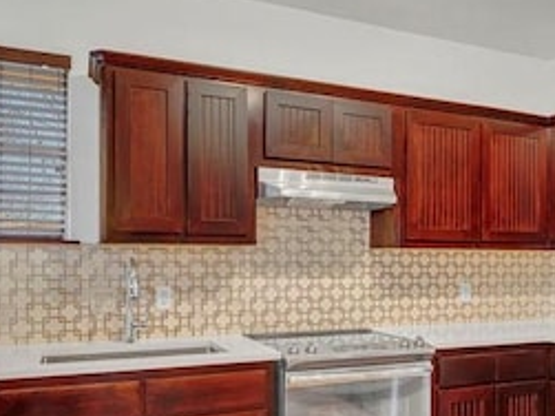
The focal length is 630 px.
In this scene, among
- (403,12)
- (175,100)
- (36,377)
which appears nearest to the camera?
(36,377)

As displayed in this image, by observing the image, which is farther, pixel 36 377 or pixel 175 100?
pixel 175 100

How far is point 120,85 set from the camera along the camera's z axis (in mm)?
2801

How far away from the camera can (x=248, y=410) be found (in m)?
2.59

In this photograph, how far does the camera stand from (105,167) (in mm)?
2778

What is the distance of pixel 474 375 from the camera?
302 centimetres

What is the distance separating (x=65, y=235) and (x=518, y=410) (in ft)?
7.92

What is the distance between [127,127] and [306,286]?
1.25 metres

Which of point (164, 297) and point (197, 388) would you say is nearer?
point (197, 388)

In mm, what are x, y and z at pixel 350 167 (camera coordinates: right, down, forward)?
(376, -195, 3158)

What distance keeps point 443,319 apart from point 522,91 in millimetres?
1613

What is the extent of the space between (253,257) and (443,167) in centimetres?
113

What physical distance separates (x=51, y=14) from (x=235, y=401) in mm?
1945

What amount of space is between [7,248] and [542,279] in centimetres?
313

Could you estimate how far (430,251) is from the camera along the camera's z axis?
3.68 metres

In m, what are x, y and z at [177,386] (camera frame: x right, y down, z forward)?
(-0.39, 0.72, 2.48)

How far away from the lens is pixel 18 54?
292 centimetres

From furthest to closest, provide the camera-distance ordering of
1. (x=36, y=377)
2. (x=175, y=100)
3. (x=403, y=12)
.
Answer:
(x=403, y=12)
(x=175, y=100)
(x=36, y=377)

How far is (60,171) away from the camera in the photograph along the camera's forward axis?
9.76ft

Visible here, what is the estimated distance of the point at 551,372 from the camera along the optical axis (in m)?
3.17

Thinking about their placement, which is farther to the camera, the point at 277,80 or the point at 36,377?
the point at 277,80

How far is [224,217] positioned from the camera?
2920mm

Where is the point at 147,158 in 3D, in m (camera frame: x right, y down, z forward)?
(-0.56, -0.20, 2.81)
